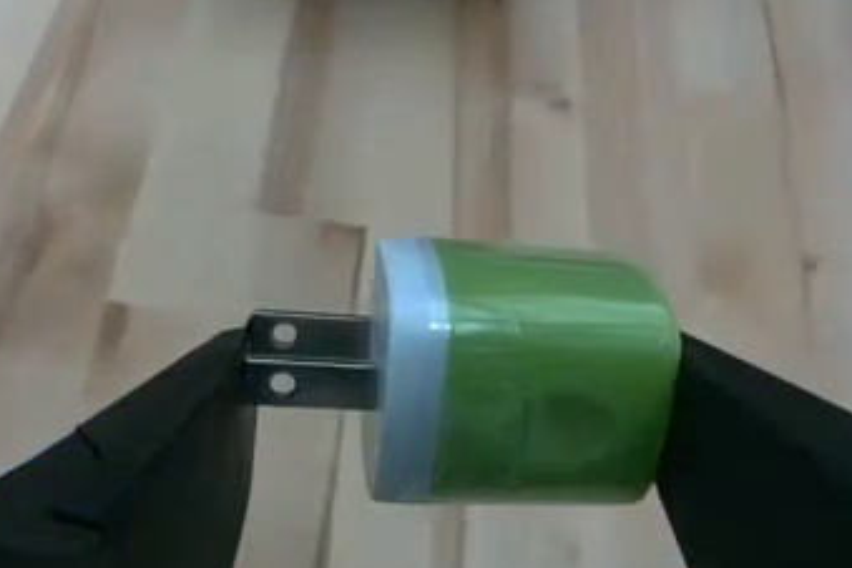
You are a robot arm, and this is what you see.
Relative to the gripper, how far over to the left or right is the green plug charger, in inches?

right by 0.3 inches

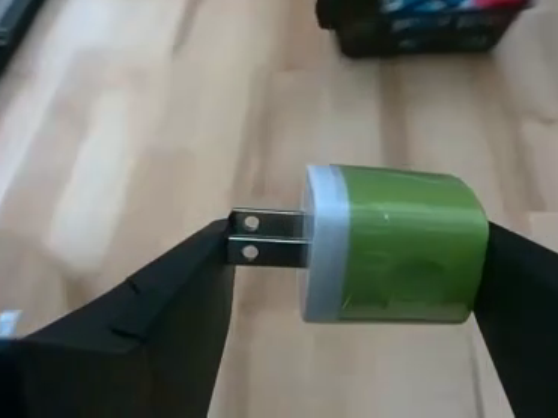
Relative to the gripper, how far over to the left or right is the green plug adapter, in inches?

right by 0.2 inches

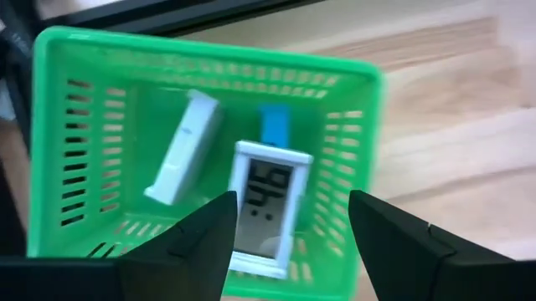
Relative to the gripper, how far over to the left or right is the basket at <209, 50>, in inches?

left by 1.4 inches

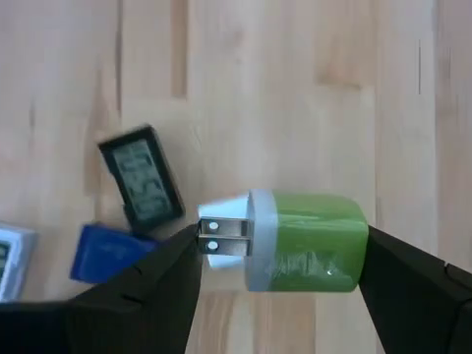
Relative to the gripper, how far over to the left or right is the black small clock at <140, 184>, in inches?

left by 3.1 inches

